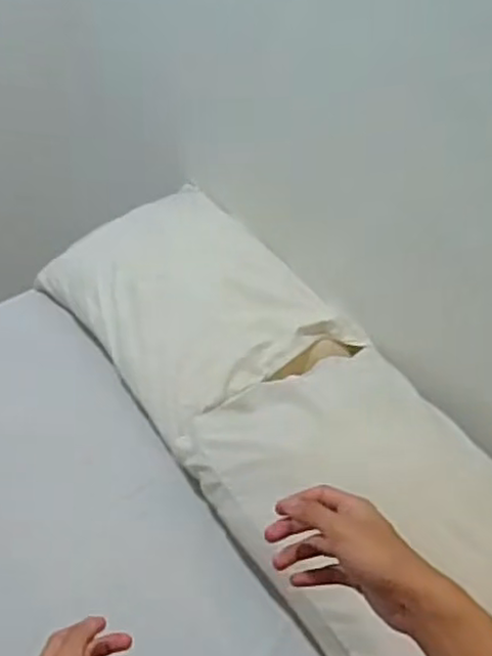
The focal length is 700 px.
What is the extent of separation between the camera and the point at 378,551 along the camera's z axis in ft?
1.686

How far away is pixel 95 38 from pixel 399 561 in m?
1.327

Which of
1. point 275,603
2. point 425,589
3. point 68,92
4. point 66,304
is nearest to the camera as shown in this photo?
point 425,589

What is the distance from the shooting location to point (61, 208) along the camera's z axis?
151.8 cm

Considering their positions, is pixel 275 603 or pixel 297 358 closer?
pixel 275 603

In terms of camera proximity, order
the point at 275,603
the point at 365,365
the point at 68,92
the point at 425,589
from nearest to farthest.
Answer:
the point at 425,589, the point at 275,603, the point at 365,365, the point at 68,92

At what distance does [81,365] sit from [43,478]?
0.799 feet

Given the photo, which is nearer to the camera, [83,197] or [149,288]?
[149,288]

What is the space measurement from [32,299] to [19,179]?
0.824ft

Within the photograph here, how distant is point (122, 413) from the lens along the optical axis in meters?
1.379

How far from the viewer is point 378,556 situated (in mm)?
510

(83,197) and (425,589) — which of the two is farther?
(83,197)

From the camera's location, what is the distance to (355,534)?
0.520 m

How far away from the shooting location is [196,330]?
112.7cm

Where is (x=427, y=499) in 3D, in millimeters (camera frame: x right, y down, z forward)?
(223, 214, 854)

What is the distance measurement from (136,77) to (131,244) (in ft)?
1.386

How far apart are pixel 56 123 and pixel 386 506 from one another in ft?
3.524

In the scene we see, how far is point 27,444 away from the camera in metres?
1.355

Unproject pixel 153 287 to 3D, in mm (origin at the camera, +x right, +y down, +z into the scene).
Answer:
(-161, -68, 1216)

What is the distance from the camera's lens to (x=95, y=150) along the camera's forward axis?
154.3 cm

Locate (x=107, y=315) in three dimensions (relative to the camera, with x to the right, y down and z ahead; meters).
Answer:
(-0.253, -0.019, 1.270)

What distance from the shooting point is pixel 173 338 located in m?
1.139

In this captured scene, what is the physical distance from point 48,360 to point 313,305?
554 millimetres
